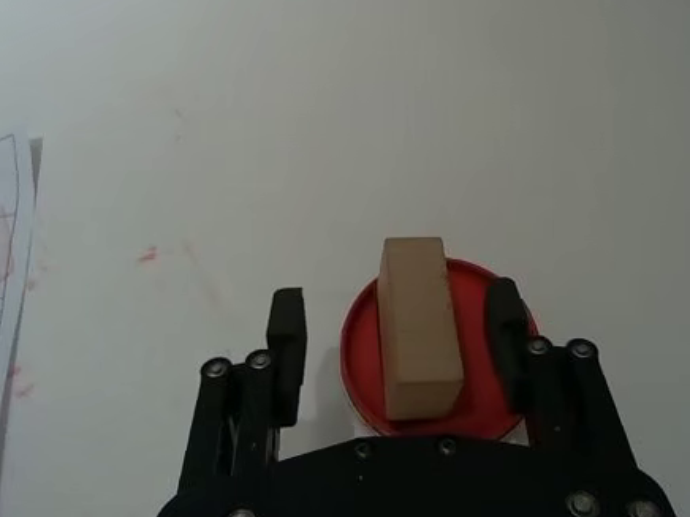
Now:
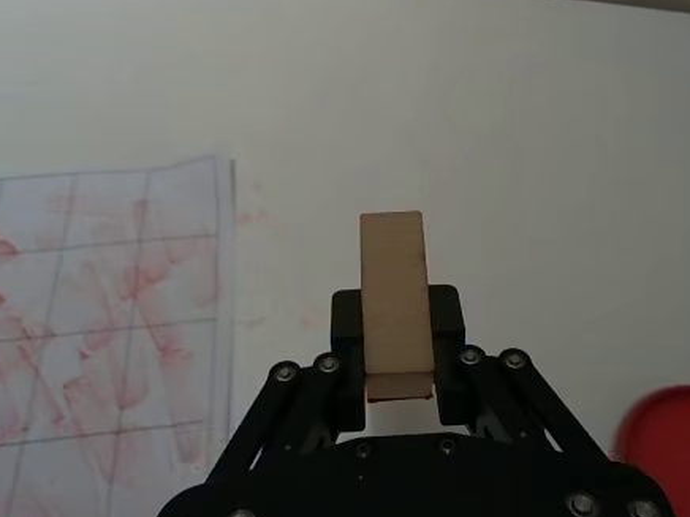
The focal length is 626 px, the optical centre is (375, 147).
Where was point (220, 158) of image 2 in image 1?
[24, 141]
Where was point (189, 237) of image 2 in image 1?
out of view
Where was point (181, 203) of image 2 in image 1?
out of view
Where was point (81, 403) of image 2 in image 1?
out of view
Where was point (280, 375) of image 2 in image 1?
on the gripper
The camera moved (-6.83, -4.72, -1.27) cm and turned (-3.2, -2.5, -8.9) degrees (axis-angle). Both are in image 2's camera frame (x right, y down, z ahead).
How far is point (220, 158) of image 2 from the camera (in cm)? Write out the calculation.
Same point in image 1: (24, 141)
Lens distortion: small
Without the rotation = (24, 141) rotated by (3.2, 2.5, 8.9) degrees = (65, 55)
Parallax in x = 65 - 220 = -155 px
Pixels from centre = 65 - 375 = -310 px
Depth = (focal length * move right - pixels from centre * move ahead) / parallax = (626 * (-6.83) - (-310) * (-1.27)) / (-155) = (-4275.58 - 393.7) / (-155) = -4669.28 / (-155) = 30.1 cm
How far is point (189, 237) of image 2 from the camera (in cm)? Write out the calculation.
Same point in image 1: out of view, so can't triangulate
Depth ≈ 26.9 cm
